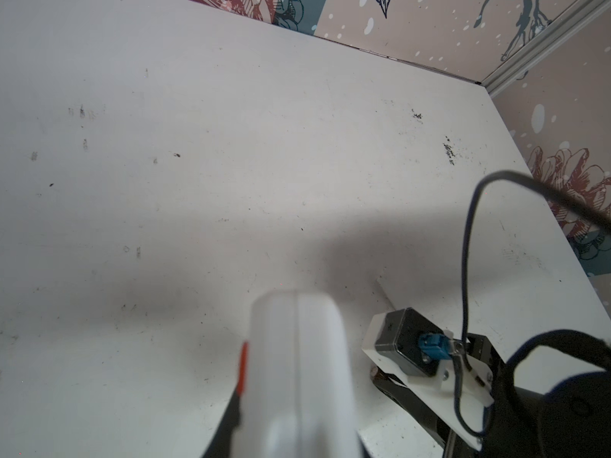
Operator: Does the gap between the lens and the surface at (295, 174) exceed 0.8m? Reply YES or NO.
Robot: NO.
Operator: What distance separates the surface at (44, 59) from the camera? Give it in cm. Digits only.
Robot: 24.3
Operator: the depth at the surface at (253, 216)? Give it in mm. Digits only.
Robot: 291
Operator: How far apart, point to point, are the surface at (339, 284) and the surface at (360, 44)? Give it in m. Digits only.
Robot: 0.501
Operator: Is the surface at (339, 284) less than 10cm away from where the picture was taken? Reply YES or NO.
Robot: NO.
